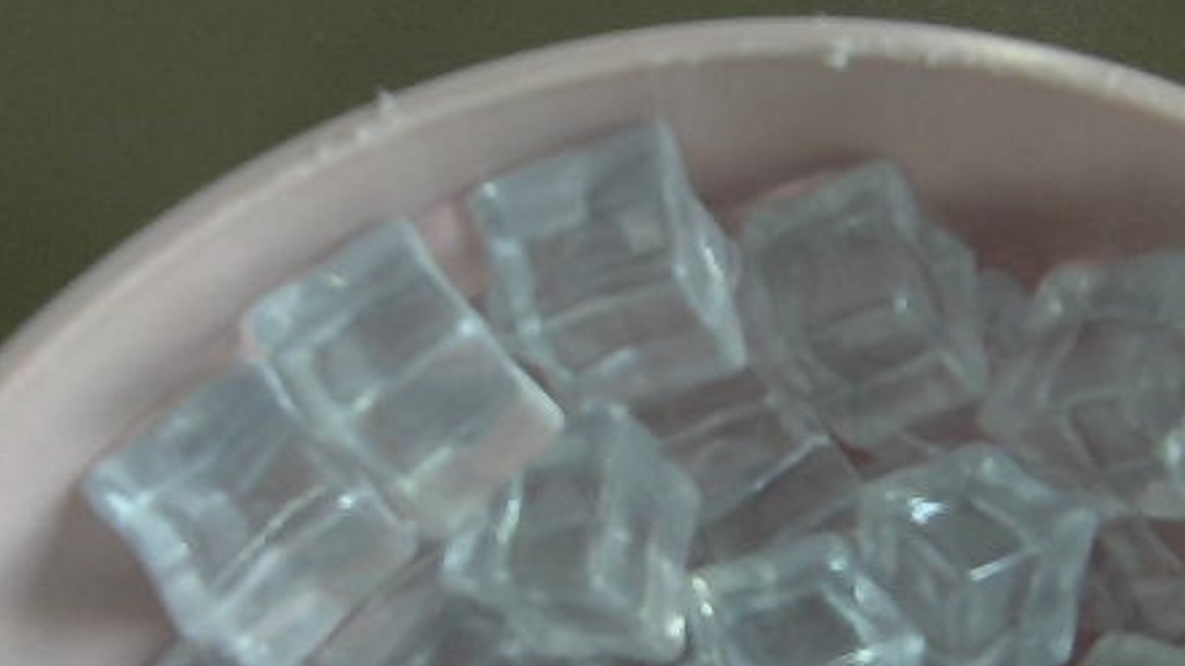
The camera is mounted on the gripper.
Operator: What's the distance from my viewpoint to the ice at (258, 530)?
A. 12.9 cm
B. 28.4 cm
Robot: A
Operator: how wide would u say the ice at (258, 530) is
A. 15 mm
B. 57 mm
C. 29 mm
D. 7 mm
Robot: C
